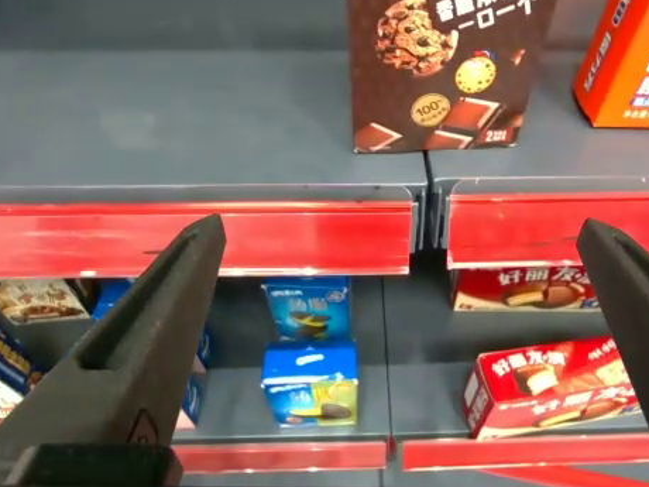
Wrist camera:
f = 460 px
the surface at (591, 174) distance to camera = 21.6 centimetres
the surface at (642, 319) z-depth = 8.9 centimetres
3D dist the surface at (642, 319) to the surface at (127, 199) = 22.6 centimetres
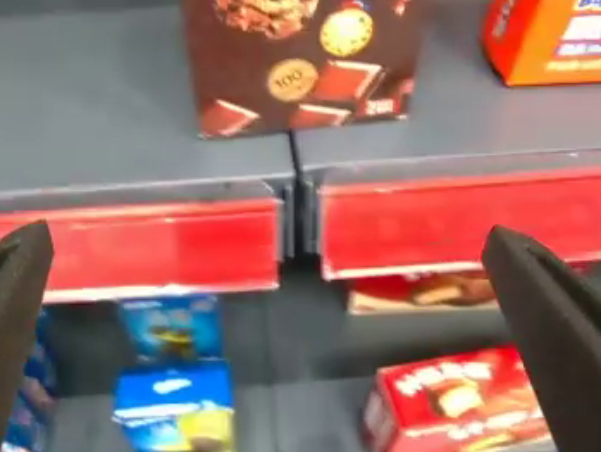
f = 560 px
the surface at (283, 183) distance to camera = 22.4 centimetres
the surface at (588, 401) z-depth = 9.4 centimetres
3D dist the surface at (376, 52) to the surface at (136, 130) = 10.3 centimetres
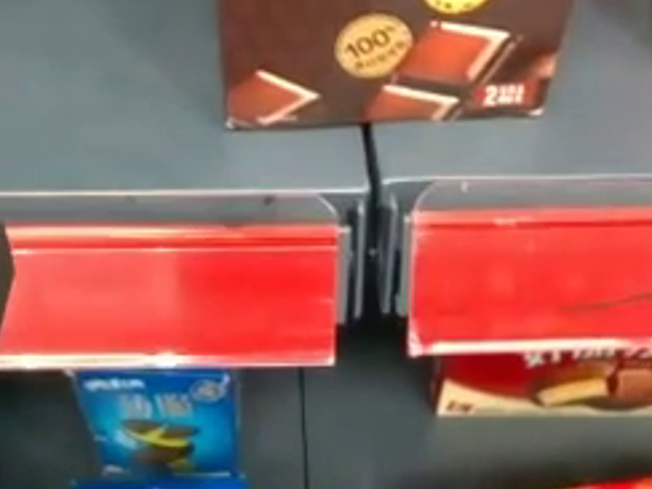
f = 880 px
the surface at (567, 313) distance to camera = 22.9 centimetres
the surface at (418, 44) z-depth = 21.9 centimetres
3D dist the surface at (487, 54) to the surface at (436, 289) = 6.1 centimetres
